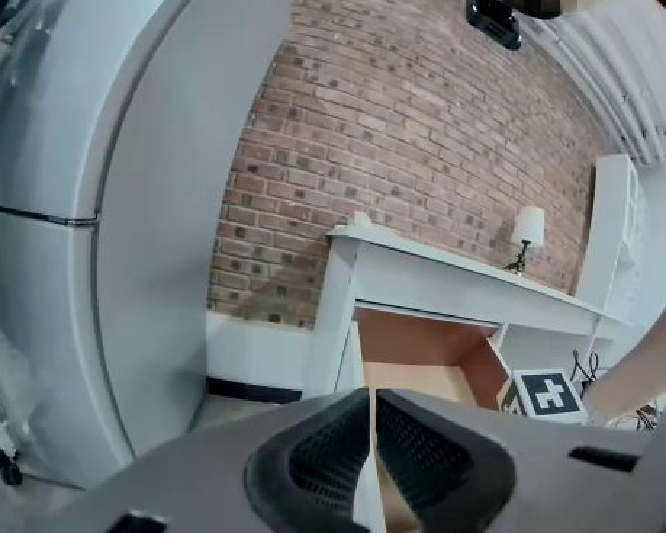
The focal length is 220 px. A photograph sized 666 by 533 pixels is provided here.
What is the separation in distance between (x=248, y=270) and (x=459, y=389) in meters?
0.750

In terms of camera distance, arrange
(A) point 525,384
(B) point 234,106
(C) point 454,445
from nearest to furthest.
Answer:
1. (C) point 454,445
2. (A) point 525,384
3. (B) point 234,106

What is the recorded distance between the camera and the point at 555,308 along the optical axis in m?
0.335

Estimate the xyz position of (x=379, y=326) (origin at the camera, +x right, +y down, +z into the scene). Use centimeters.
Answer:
(7.1, 9.2, 32.5)

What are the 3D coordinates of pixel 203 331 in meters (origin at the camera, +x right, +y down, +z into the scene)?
(-0.477, 0.229, 0.740)

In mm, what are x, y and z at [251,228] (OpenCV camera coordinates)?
(-291, -136, 777)

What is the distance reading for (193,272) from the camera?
59.4 cm

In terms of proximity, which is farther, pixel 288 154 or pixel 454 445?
pixel 288 154

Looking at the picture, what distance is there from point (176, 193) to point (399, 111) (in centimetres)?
82.3

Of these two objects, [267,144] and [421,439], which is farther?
[267,144]

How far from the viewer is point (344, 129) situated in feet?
2.478

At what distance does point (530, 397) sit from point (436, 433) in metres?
0.182

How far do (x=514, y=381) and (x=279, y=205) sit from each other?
794 mm

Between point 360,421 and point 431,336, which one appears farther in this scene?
point 431,336

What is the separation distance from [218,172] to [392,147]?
61.6 cm

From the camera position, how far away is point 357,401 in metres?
0.084

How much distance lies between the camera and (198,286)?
0.640 metres

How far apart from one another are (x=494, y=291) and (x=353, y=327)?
0.244 meters

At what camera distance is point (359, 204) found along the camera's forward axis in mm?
804

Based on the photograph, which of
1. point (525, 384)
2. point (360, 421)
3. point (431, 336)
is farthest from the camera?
point (431, 336)

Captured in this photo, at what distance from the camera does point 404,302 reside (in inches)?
11.81

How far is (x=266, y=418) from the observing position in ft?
0.224

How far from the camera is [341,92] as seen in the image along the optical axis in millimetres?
729
